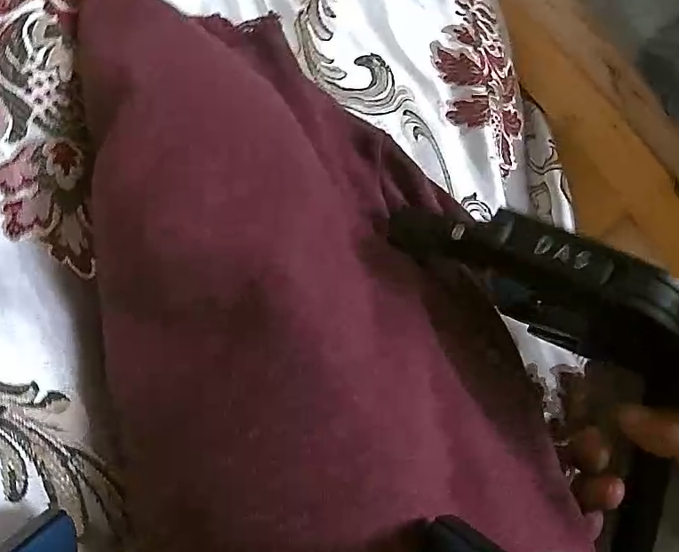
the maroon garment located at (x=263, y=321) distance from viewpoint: 17.5 centimeters
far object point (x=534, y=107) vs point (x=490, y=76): point (x=534, y=107)
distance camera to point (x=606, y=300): 24.4 centimeters
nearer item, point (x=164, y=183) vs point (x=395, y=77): point (x=164, y=183)
